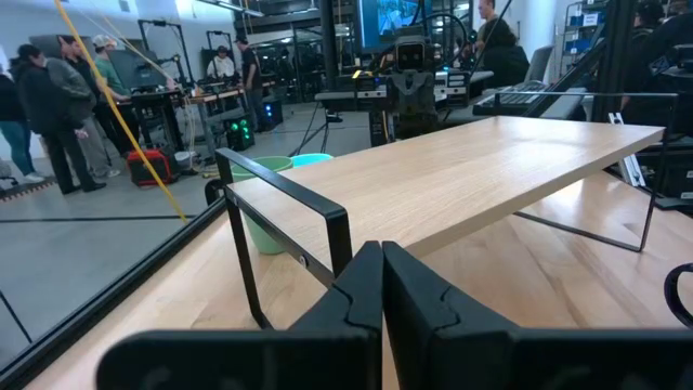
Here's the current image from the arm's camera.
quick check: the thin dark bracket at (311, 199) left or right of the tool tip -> left
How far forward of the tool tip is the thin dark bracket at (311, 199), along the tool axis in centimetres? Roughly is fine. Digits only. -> 6
